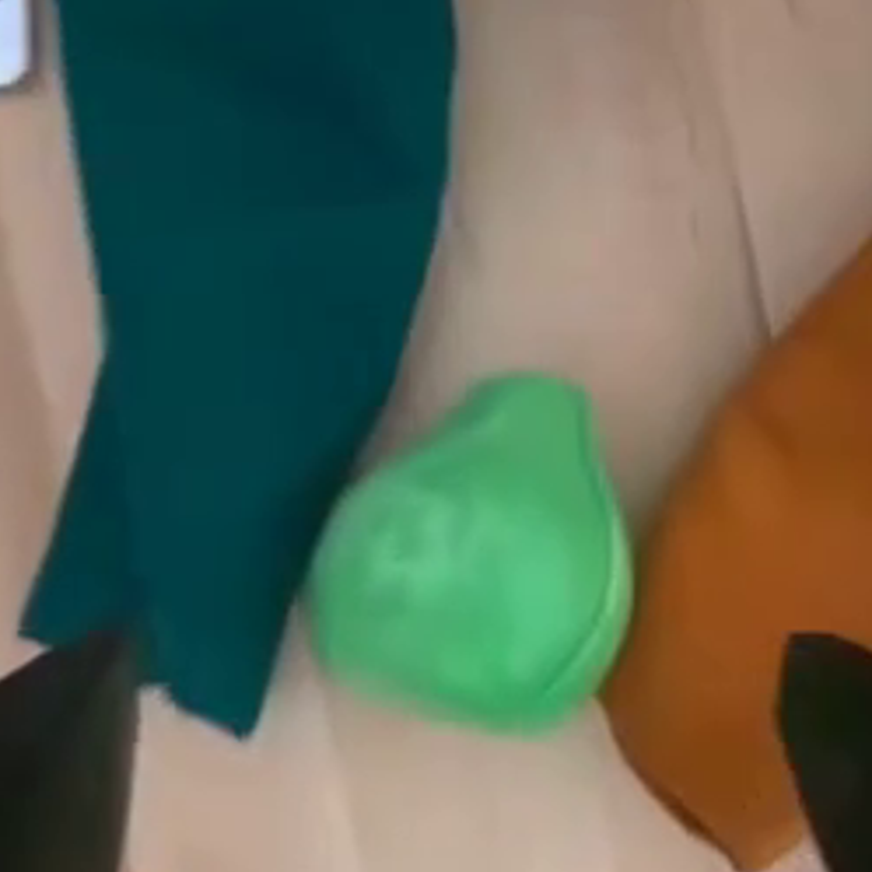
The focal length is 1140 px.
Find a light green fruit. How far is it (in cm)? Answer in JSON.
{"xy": [467, 593], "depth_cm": 17.0}
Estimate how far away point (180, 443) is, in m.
0.195
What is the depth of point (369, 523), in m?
0.176
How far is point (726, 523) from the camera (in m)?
0.188
